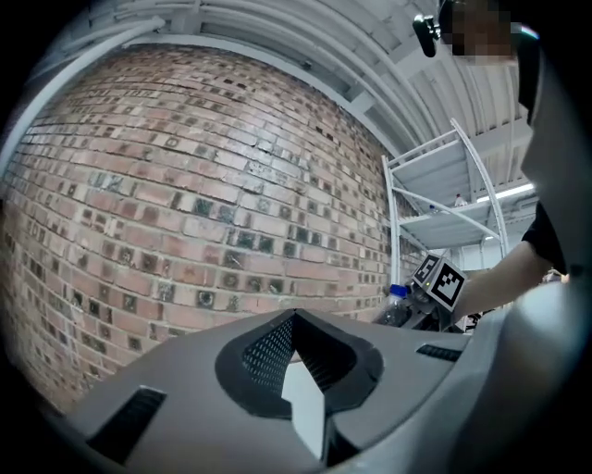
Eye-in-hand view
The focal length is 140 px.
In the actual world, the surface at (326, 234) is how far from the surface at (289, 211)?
About 7.1 inches apart.
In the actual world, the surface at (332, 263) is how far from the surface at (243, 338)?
About 20.0 inches apart.
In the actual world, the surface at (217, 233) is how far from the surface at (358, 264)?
About 23.1 inches apart.
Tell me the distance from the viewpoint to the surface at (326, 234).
The depth is 21.5 inches.
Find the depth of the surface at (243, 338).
2.4 inches, roughly.
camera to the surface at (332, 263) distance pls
About 21.1 inches.
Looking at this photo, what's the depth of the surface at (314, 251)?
It's 19.8 inches away.
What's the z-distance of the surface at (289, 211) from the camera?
It's about 18.9 inches away.
